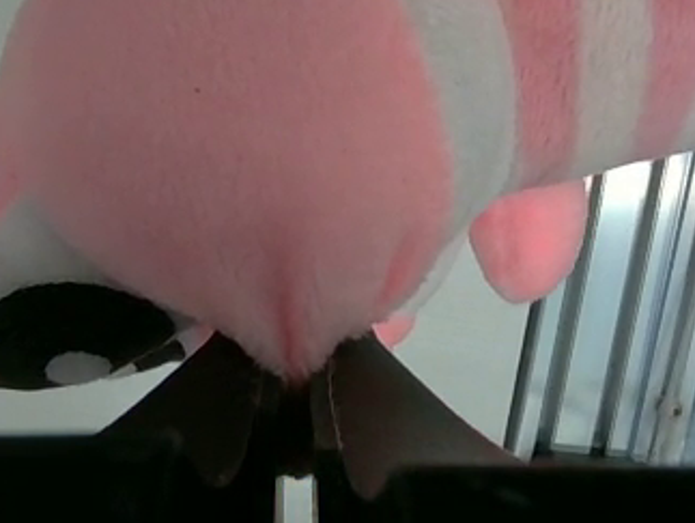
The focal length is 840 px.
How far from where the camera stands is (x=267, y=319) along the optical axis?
0.097 meters

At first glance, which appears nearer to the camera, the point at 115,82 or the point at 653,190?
the point at 115,82

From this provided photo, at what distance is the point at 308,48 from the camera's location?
8.8 cm

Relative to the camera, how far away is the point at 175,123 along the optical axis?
0.091 metres

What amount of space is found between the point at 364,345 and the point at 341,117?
0.031 metres

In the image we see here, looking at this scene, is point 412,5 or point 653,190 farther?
point 653,190

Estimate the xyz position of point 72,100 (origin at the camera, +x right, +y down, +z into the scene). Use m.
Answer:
(-0.032, -0.018, 0.093)

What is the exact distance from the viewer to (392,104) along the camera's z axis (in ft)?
0.296

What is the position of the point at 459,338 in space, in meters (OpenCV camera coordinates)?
(0.054, 0.037, 0.420)

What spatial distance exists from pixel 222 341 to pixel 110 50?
0.127 feet

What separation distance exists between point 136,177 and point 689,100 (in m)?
0.082

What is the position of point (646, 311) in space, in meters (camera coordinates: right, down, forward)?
(0.149, 0.024, 0.433)

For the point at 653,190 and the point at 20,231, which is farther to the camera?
the point at 653,190

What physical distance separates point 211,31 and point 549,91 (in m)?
0.052

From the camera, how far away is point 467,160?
0.098 metres

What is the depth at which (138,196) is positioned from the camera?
94 millimetres

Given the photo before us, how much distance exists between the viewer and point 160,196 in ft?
0.306

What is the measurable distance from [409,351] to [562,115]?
30.3 cm

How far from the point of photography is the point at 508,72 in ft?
0.338

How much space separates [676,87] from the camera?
123 millimetres
